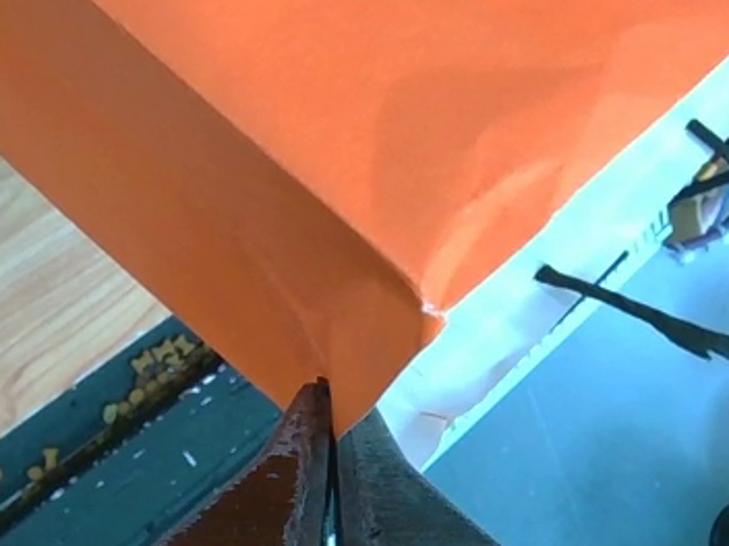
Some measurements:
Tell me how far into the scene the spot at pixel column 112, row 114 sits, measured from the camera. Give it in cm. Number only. 12.2
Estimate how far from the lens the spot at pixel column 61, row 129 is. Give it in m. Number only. 0.144
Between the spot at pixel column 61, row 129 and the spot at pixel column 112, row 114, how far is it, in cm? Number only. 2.6
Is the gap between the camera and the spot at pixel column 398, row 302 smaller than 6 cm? No
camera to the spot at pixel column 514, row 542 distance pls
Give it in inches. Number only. 21.7
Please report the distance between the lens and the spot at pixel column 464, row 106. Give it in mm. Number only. 98
